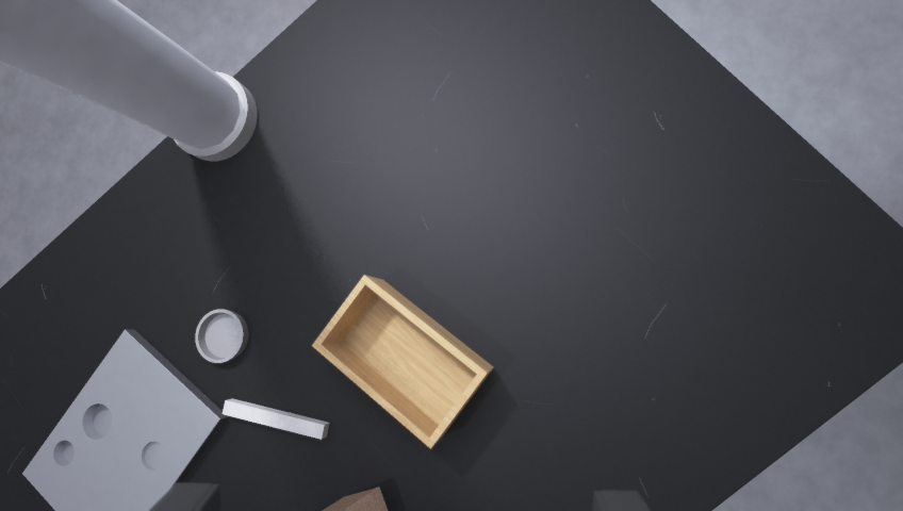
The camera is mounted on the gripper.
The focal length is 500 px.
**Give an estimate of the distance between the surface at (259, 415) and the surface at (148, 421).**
~116 millimeters

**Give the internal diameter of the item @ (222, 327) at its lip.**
~45 millimeters

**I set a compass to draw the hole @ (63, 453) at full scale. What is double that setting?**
~25 millimeters

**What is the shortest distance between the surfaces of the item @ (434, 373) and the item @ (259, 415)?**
~60 millimeters

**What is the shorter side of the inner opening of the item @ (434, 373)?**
~63 millimeters

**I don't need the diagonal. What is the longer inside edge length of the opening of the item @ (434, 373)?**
~119 millimeters

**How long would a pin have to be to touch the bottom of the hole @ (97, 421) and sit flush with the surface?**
~12 millimeters

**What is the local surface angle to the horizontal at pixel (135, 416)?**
~0°

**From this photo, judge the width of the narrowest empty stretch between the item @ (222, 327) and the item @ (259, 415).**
~35 millimeters

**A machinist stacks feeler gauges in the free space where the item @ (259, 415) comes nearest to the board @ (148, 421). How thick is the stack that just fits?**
~4 millimeters

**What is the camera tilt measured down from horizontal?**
~77°

